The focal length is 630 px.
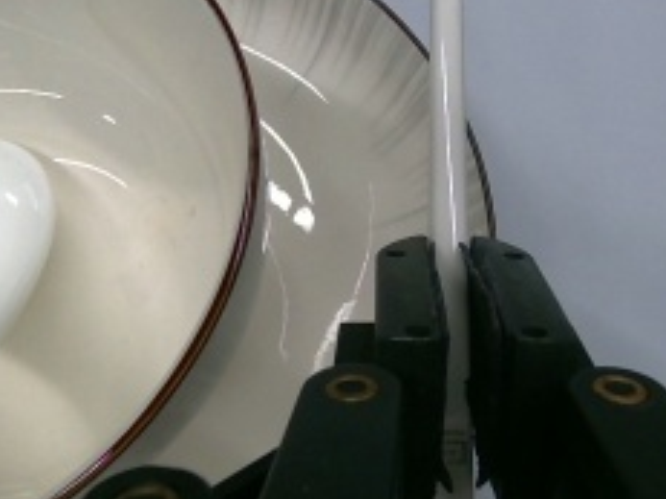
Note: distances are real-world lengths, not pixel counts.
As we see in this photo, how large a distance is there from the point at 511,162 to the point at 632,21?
6.8cm

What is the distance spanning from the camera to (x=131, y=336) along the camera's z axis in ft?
0.495

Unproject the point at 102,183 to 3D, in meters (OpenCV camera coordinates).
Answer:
(-0.056, -0.016, 0.159)

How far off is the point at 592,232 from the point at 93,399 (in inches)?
5.35

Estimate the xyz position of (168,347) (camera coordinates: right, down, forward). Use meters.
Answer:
(-0.038, 0.023, 0.149)

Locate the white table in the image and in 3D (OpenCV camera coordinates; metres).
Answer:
(653,96), at (0.099, -0.047, 0.186)

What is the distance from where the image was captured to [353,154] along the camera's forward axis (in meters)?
0.166

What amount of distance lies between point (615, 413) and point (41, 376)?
130 millimetres

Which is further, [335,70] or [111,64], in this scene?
[335,70]

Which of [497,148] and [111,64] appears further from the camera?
[497,148]

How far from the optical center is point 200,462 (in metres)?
0.147

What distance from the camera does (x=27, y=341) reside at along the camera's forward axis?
0.153 m

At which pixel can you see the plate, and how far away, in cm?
[361, 111], 16.5 cm

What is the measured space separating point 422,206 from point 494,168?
0.121 ft

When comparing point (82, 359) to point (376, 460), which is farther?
point (82, 359)

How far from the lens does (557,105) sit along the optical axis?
185 mm

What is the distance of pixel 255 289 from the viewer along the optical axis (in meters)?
0.161

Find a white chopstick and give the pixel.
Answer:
[448,96]

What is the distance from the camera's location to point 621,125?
18.3 cm

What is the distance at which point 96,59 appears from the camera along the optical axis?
0.140 metres
